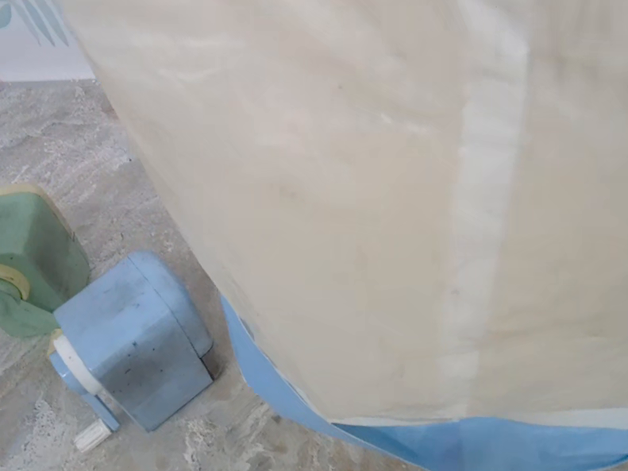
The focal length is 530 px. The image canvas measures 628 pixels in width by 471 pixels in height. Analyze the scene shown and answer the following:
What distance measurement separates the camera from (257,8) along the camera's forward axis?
0.110 meters

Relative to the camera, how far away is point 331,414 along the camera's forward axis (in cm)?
20.8

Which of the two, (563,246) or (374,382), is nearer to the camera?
(563,246)

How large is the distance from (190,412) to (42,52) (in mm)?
460

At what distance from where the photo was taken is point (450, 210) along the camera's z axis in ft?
0.389

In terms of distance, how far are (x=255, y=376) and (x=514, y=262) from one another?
153 mm

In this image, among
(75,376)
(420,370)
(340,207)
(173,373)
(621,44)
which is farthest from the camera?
(173,373)

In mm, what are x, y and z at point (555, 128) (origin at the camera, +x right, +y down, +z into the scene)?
(42, -16, 98)

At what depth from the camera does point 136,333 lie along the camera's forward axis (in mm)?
266

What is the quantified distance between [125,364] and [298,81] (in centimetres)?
19.8

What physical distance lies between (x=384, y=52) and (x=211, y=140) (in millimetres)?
51

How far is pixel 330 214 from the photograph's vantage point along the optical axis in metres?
0.134

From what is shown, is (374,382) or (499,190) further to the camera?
(374,382)

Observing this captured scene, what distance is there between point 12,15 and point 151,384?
473 mm

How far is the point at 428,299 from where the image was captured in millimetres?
137

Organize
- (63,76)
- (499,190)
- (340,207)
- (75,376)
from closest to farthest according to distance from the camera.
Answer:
(499,190), (340,207), (75,376), (63,76)

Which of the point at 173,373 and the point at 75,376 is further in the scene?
the point at 173,373

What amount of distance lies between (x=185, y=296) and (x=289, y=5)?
197mm

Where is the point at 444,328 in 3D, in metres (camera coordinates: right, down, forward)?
(0.035, 0.024, 0.143)

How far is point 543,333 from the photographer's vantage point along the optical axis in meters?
0.140

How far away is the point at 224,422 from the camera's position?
31.0 centimetres

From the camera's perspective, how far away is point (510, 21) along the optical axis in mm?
90

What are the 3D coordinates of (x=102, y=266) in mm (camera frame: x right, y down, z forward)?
(-166, 25, 414)
